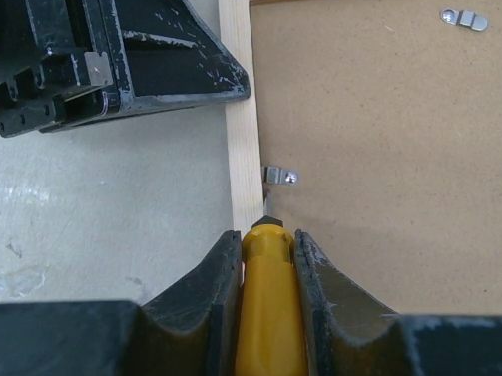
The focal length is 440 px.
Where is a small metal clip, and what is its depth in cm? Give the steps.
Pixel: (277, 176)
Edge pixels: (262, 174), (298, 176)
Size in pixels = √((298 - 262)² + (176 - 174)²) = 36 px
Real size ≈ 1.8 cm
Depth = focal length × real size / size in pixels = 440 × 1.8 / 36 = 22.0 cm
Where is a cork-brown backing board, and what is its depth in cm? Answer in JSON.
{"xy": [486, 147], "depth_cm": 21.0}
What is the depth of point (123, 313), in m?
0.037
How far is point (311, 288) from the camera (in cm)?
9.4
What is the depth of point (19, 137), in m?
0.225
